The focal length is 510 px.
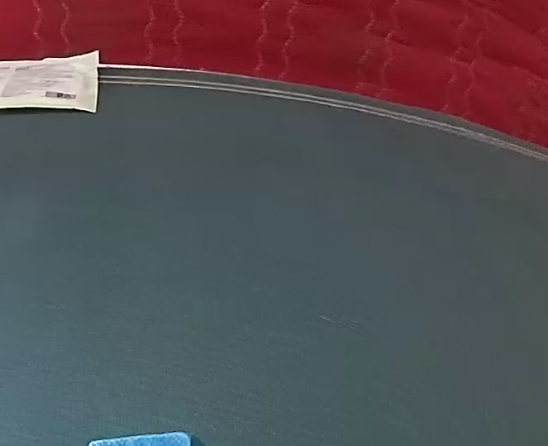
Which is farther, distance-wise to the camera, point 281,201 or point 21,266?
point 281,201

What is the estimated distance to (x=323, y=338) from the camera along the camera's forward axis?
8.01 inches

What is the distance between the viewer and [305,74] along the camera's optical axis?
473 mm

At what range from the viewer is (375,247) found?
0.880 ft

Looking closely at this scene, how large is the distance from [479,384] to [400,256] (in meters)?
0.08

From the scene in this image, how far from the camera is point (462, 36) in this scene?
0.48 meters

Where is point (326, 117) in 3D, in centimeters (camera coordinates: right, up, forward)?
(4.4, 8.6, 40.6)

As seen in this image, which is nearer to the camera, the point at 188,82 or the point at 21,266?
the point at 21,266

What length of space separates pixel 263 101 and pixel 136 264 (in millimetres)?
229

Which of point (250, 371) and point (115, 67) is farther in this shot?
point (115, 67)

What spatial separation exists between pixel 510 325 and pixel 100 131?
0.874ft

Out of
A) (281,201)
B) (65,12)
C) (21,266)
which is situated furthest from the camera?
(65,12)

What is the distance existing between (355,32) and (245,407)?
0.39 meters

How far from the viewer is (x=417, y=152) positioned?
1.284 ft

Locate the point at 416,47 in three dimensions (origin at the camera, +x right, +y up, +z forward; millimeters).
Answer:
(147, 177, 476)

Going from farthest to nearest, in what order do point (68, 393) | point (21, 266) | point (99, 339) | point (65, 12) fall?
point (65, 12) > point (21, 266) > point (99, 339) > point (68, 393)

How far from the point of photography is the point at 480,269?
28.0 cm

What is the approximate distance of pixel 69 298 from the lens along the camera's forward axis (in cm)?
18.9

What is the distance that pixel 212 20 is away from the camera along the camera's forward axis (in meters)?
0.43

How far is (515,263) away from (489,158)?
0.17m

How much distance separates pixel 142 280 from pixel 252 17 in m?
0.32

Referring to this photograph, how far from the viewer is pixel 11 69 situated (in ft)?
1.19

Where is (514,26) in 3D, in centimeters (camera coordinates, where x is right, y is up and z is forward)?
(26.2, 21.7, 47.2)
